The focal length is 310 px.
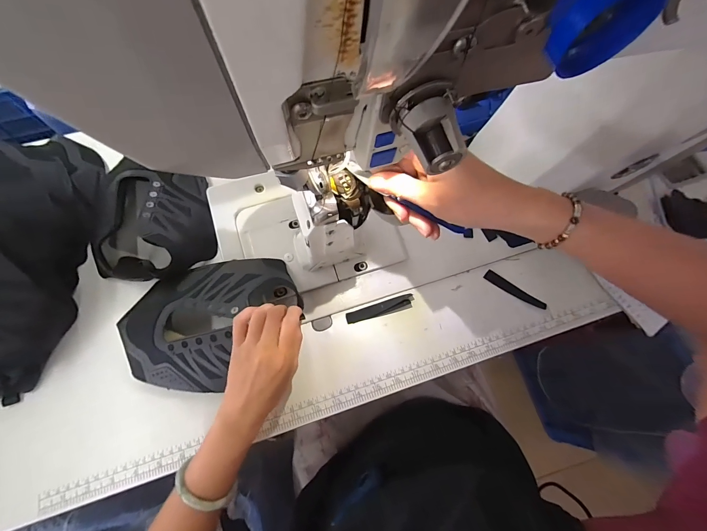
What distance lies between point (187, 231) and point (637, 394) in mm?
846

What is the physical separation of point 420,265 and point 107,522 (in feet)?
2.03

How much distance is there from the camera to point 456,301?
0.42 metres

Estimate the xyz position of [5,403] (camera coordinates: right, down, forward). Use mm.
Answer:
(-406, 161, 364)

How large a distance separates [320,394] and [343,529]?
0.13 meters

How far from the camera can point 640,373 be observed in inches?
22.73

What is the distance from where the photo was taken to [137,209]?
0.47m

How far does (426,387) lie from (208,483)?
34.8 cm

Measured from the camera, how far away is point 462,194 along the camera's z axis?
22.8cm

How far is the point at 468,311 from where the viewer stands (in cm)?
41.5

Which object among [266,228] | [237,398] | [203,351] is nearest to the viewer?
[237,398]

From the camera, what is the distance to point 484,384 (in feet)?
1.89

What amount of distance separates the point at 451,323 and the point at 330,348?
162 mm

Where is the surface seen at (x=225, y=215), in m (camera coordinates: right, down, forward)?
(-0.179, -0.070, 0.437)

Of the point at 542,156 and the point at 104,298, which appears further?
the point at 104,298

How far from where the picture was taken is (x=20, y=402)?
369 millimetres

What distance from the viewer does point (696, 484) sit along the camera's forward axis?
0.19 metres

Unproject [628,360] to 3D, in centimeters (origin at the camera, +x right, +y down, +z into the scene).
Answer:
(52.8, 18.3, 59.9)

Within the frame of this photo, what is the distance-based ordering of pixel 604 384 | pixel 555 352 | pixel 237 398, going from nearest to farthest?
pixel 237 398
pixel 604 384
pixel 555 352

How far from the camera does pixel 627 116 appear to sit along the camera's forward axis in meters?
0.26

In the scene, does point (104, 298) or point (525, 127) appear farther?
point (104, 298)

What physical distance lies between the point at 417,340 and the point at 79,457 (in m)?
0.43

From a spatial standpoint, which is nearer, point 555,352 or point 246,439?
point 246,439
